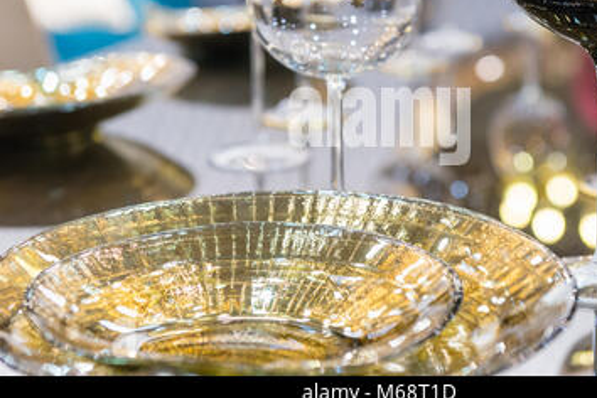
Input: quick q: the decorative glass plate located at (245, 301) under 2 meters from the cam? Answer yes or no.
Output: Yes
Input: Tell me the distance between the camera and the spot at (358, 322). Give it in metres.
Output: The depth is 0.836 meters.
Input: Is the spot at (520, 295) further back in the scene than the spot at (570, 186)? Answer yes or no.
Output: No
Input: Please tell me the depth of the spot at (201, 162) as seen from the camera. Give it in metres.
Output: That's 1.167 meters.
